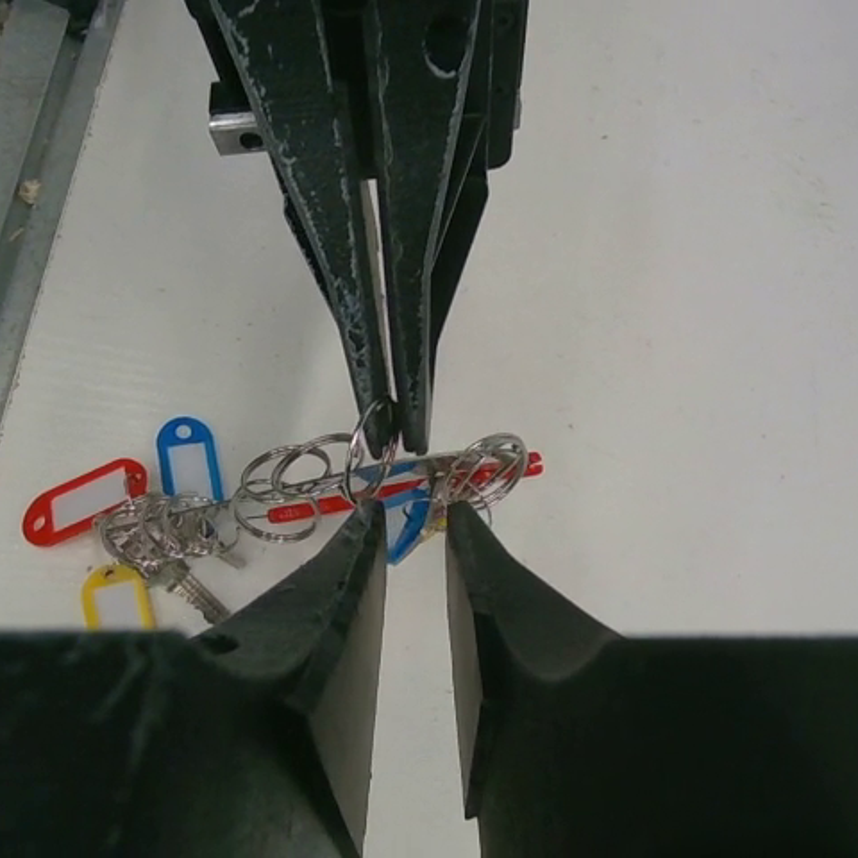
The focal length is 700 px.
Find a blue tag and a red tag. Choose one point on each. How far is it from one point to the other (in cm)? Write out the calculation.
Blue tag: at (185, 454), depth ≈ 28.0 cm
Red tag: at (81, 503), depth ≈ 26.0 cm
Offset in the image plane ≈ 3.7 cm
Depth offset = 28.0 - 26.0 = 2.0 cm
Total distance = √(offset in the image plane² + depth offset²) = √(3.7² + 2.0²) = 4.2 cm
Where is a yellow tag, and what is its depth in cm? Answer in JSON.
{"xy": [117, 596], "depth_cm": 25.8}
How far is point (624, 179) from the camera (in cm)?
43.0
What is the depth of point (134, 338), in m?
0.283
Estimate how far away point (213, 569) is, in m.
0.275
